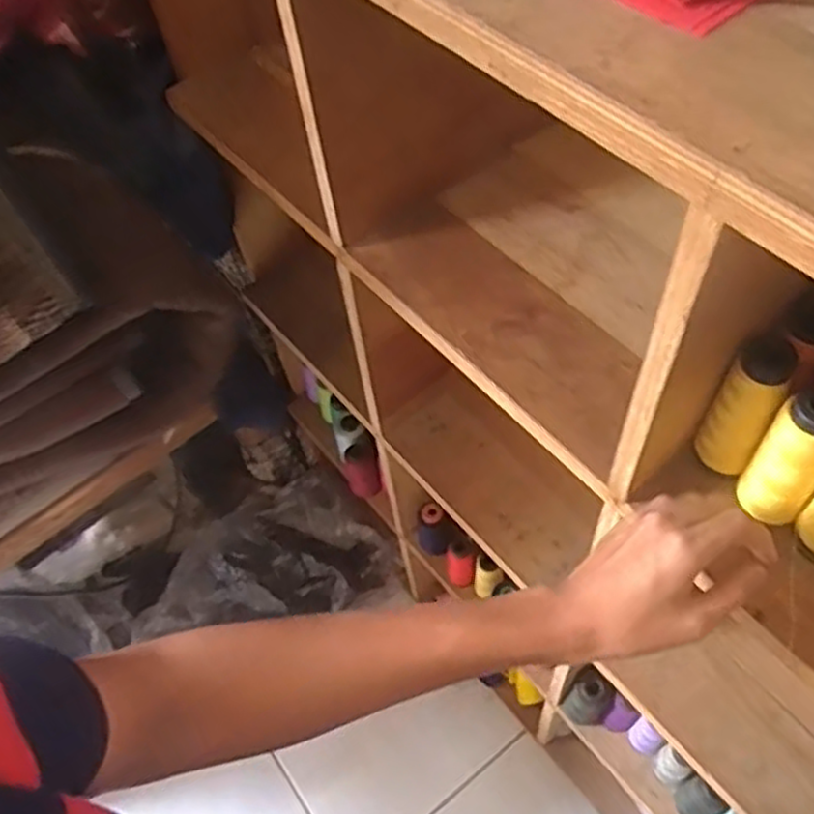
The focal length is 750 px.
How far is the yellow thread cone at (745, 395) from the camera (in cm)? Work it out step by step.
Endpoints: (784, 335), (709, 473)
True size ≈ 10.4 cm
Size in the image = √((784 - 709)² + (473 - 335)²) = 157 px
Depth = focal length × true size / size in the image = 750 × 10.4 / 157 = 49.7 cm
